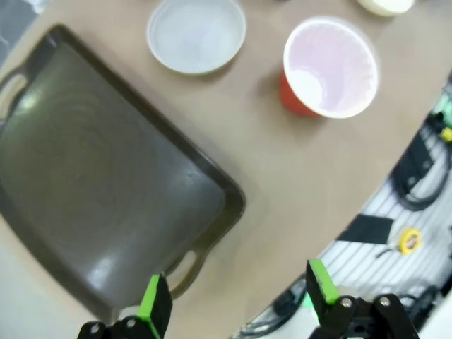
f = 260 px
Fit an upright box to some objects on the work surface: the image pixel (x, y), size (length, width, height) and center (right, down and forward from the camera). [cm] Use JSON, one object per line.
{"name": "red plastic cup", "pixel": [331, 68], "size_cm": [16.9, 9.7, 10.8], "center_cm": [12.4, -12.2, 25.9]}

